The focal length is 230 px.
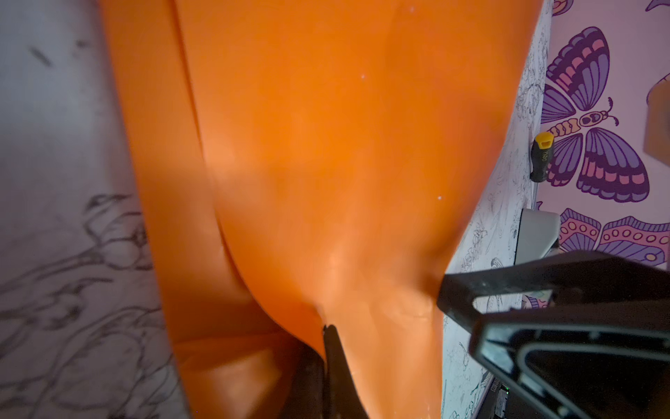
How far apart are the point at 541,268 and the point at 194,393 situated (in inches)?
5.54

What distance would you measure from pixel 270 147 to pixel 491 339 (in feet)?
0.302

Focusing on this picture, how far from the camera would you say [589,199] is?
488mm

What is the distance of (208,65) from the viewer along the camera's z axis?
0.054 meters

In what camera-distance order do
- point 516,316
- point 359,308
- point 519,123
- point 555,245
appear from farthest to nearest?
point 555,245 > point 519,123 > point 359,308 > point 516,316

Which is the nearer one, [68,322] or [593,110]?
[68,322]

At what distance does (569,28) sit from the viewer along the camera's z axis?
490mm

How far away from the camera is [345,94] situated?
0.077 m

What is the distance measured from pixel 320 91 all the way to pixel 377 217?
5.0 centimetres

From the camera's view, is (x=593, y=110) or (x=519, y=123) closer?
(x=519, y=123)

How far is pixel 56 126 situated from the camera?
0.045 meters

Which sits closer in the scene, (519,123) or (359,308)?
(359,308)

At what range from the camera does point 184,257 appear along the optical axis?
0.060 meters

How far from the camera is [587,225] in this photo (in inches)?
19.38

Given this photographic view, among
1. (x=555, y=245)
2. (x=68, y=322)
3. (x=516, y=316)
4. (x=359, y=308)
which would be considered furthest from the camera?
(x=555, y=245)

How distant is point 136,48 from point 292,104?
0.035 m

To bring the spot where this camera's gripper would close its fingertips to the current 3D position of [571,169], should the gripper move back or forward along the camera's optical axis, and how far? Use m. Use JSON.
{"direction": "forward", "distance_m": 0.409}

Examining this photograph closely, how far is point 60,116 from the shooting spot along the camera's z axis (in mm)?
46

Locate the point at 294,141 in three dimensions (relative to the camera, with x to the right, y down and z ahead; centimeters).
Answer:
(-0.8, -1.7, 6.9)

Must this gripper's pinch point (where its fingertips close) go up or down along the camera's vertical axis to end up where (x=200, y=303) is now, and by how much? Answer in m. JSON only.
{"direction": "up", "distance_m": 0.026}

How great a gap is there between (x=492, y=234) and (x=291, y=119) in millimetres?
318

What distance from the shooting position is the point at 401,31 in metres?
0.087

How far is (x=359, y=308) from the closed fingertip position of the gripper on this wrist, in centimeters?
2.3

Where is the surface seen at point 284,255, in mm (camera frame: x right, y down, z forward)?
(-12, 16, 78)

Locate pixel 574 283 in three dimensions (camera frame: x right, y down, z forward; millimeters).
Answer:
(110, 32, 102)

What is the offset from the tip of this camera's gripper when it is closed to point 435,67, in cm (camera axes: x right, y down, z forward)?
(5.0, -10.6, 0.7)
